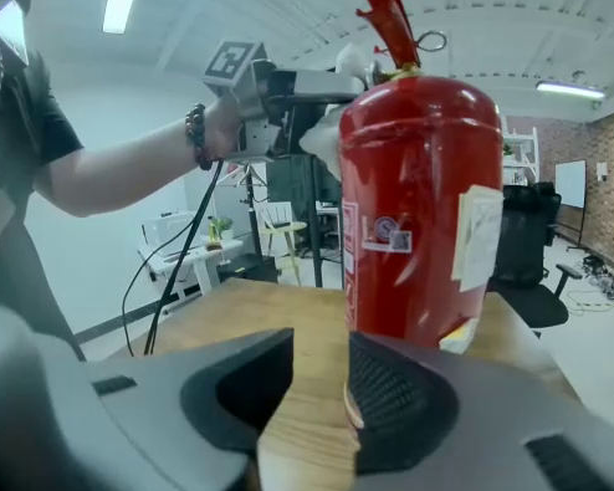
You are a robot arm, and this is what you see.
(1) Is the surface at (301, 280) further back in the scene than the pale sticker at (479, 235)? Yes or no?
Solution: Yes.
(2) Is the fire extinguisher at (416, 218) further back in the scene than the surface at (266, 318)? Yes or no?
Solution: No.
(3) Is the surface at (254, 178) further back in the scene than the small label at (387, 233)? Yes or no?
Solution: Yes.
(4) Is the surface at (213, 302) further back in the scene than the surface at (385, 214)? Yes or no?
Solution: Yes.
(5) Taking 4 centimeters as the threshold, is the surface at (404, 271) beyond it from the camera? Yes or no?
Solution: Yes.
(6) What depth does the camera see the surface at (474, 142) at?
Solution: The surface at (474, 142) sits about 6.7 centimeters away.
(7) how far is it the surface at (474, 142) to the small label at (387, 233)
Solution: About 6.9 centimeters apart.
